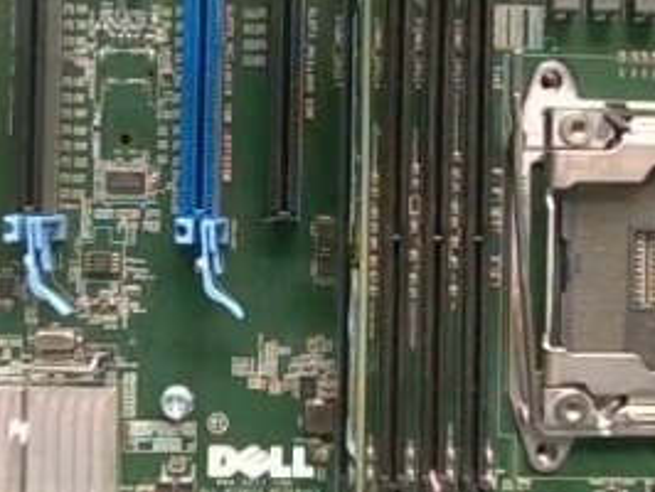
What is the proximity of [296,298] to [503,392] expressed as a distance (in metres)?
0.058

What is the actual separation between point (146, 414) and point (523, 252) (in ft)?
0.340

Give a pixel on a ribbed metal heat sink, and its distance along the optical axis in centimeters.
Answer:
(16,471), 24.0 centimeters

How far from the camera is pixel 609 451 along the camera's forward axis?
0.824 feet

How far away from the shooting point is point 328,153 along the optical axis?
24.7cm

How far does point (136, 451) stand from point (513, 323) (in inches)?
3.97

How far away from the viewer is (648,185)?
24.6 cm

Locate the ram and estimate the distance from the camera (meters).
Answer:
(355, 222), 0.244 meters

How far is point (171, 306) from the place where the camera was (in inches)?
9.72

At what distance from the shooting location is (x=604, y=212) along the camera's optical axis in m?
0.247

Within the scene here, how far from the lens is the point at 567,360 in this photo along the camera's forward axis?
0.245 m

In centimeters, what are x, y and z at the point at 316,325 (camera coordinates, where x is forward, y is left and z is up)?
(24.8, 0.3, -2.0)

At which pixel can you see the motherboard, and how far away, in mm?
(136, 131), 246 mm

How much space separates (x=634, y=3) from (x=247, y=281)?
12.1 cm

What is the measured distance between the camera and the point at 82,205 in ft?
0.806

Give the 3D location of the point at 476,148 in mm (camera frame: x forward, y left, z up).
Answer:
(246, -38, 25)

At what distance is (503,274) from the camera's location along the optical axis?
248mm
